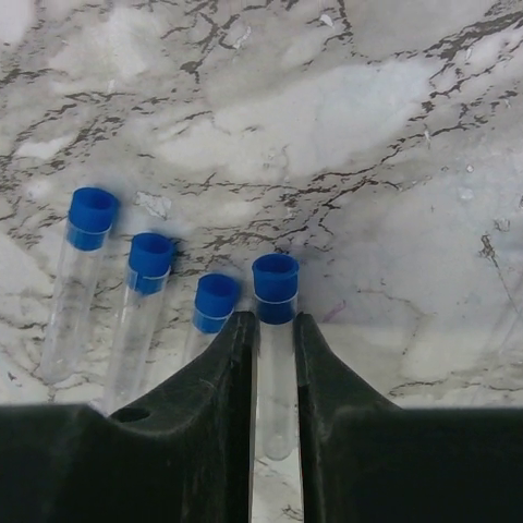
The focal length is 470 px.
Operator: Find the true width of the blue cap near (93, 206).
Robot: 0.012 m
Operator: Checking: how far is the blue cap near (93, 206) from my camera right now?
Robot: 0.139 m
